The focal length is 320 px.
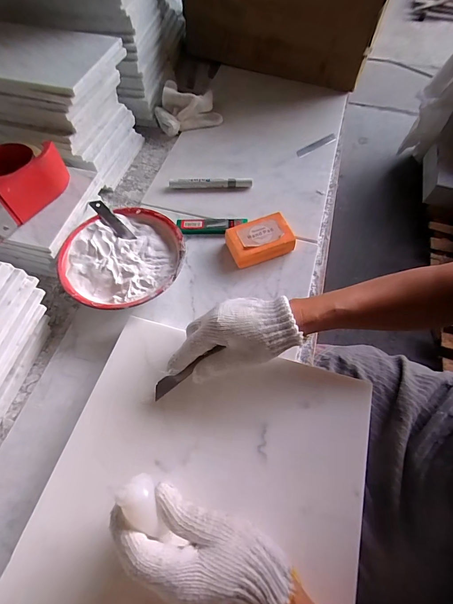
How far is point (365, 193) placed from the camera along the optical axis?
5.087ft

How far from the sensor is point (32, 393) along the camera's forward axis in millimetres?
400

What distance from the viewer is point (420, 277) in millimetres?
347

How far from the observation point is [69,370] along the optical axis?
1.349 feet

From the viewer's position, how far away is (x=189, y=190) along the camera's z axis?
0.561m

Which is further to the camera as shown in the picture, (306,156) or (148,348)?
(306,156)

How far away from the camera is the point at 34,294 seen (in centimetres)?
39.0

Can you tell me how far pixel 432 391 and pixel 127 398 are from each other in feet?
1.316

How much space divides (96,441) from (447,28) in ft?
9.167

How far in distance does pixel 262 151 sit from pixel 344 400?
1.531ft

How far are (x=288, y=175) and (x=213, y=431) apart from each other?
44.6cm

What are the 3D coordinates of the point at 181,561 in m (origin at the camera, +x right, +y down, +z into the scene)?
(-0.033, 0.187, 0.233)

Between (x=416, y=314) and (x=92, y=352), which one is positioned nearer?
(x=416, y=314)

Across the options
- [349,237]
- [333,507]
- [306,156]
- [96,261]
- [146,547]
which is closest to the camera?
[146,547]

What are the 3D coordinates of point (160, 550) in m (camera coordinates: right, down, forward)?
(-0.048, 0.181, 0.235)

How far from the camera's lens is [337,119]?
0.651m

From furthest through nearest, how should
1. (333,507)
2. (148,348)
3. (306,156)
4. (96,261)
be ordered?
(306,156)
(96,261)
(148,348)
(333,507)

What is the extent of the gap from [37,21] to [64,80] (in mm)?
270

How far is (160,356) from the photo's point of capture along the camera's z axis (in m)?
0.387

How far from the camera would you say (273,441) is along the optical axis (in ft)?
1.125

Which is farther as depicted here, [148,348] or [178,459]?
[148,348]

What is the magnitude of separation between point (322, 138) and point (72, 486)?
2.212ft

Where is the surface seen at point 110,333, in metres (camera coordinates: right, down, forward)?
(-0.156, 0.042, 0.431)
